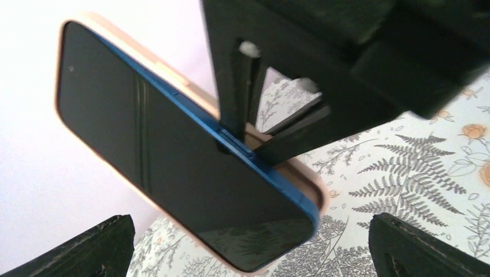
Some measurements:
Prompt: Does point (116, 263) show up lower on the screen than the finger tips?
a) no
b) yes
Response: b

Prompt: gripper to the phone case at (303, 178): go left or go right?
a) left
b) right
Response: b

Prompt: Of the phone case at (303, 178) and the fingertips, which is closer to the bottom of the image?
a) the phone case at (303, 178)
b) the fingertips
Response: b

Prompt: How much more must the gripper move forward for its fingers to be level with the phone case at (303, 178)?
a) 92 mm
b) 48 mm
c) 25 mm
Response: c

